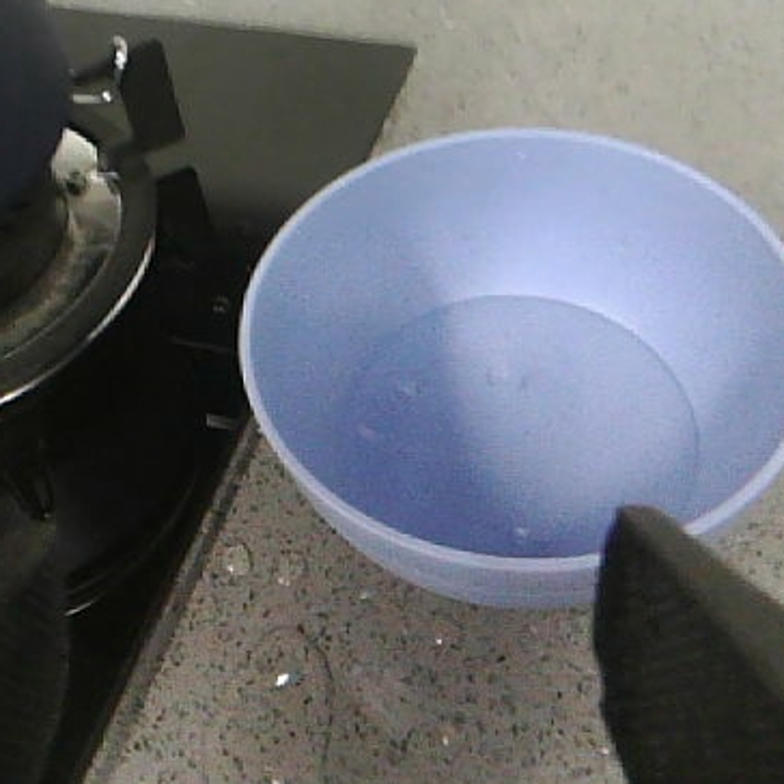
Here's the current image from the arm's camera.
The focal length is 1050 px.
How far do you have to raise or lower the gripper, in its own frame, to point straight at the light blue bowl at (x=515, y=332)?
0.059 m down
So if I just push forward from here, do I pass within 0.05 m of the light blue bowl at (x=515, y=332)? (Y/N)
N
